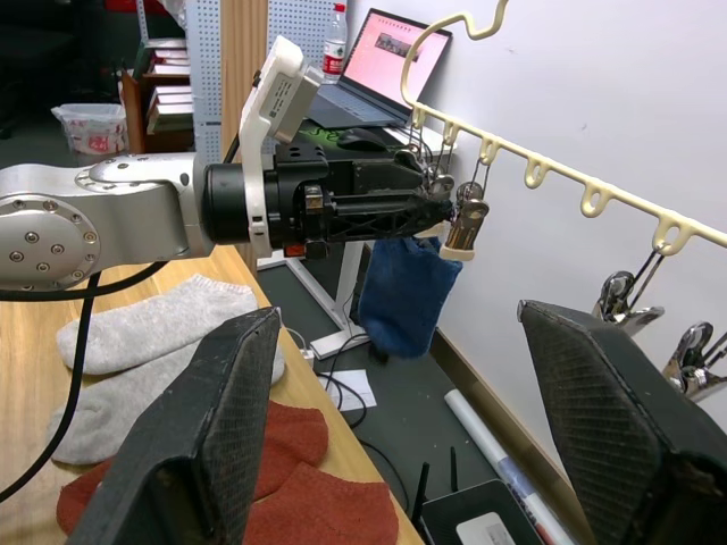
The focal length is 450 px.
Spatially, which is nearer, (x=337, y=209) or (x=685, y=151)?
(x=337, y=209)

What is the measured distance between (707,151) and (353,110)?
29.48 inches

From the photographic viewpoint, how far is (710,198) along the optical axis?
0.643 metres

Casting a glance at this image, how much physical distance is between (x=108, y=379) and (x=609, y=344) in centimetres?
37.6

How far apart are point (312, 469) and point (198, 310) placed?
199 mm

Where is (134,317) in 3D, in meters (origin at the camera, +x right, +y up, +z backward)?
(-0.212, -0.045, -0.407)

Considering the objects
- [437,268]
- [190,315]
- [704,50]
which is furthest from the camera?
[704,50]

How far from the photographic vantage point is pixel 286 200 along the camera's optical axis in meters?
0.241

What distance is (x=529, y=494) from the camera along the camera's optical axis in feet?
3.177

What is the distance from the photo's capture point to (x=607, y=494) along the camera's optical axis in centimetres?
7.0

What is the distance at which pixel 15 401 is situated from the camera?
0.332 m

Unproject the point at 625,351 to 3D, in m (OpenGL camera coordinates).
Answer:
(0.043, -0.014, -0.074)

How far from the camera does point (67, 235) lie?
209 millimetres

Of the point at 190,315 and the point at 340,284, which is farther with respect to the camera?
the point at 340,284

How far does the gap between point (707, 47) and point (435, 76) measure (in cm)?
59.0

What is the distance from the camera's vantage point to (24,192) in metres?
0.196

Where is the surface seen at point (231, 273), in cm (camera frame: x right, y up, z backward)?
(-14.8, -0.6, -49.3)

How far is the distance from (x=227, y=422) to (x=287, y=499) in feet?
0.872

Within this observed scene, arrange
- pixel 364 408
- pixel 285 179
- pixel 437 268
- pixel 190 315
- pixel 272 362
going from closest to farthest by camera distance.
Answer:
pixel 272 362, pixel 285 179, pixel 437 268, pixel 190 315, pixel 364 408

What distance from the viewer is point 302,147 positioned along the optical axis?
0.261 metres

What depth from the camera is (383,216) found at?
24.6 centimetres

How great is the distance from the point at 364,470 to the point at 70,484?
193 mm

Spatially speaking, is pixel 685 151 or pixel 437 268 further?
pixel 685 151
